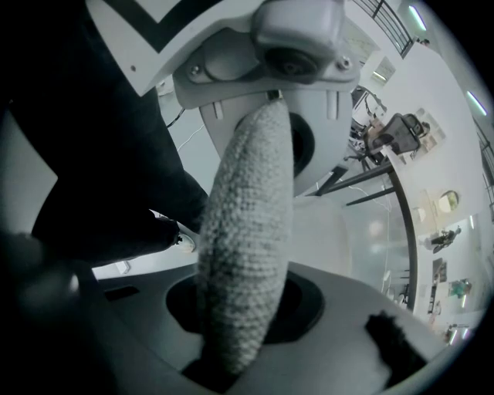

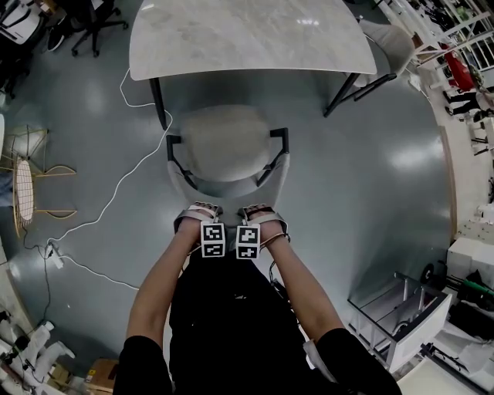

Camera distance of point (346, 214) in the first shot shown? 103.4 centimeters.
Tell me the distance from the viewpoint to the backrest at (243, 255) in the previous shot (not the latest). 5.2 centimeters.
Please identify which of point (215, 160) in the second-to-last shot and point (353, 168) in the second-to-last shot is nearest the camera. Point (215, 160) in the second-to-last shot.
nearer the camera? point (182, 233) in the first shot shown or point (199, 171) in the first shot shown Point (182, 233) in the first shot shown.
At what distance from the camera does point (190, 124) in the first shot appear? 111.9 centimeters.
